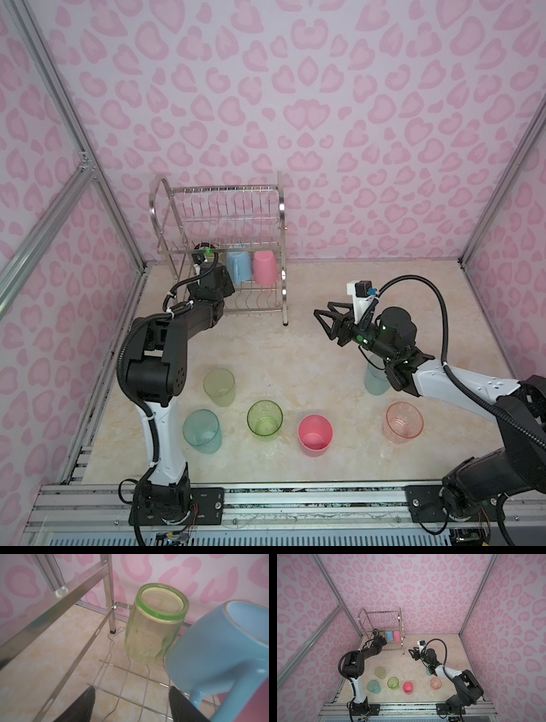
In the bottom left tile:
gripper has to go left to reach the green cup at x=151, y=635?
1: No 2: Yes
1
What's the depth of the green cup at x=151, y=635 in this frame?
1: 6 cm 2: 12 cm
2
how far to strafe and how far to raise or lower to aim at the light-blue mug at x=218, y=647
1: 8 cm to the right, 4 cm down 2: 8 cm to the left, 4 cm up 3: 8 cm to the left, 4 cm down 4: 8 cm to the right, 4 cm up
4
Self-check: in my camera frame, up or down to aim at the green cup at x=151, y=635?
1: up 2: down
1
